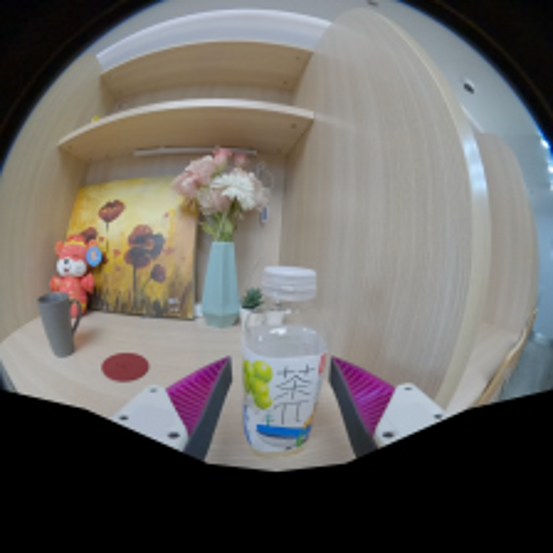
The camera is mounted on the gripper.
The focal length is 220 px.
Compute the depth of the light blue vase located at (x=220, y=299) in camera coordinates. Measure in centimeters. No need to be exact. Approx. 47 cm
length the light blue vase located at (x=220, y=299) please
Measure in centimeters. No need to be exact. Approx. 19 cm
